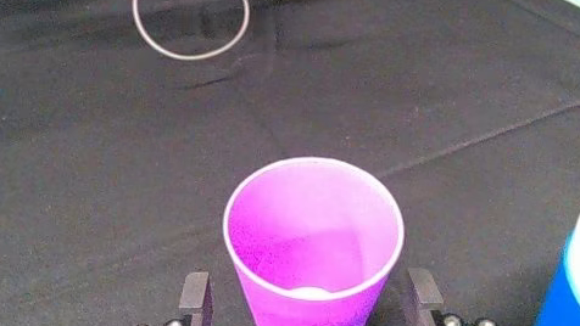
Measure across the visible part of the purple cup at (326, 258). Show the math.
Actual size ~ 5.8 cm
Edges: (244, 289), (403, 230)
Size in pixels = sqrt((403 - 244)**2 + (289 - 230)**2) = 170 px
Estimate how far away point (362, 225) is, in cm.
20.0
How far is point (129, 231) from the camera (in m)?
0.272
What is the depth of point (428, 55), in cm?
40.6
